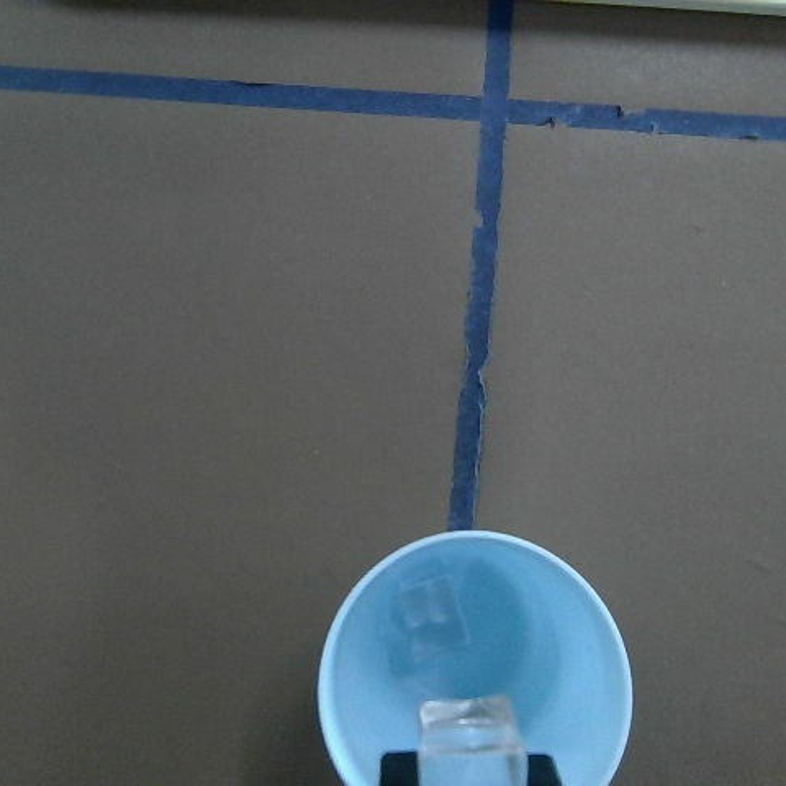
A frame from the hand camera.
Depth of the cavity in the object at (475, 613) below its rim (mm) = 74
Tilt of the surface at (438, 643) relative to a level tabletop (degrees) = 1
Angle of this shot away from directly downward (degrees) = 7
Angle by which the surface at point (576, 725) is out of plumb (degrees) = 8
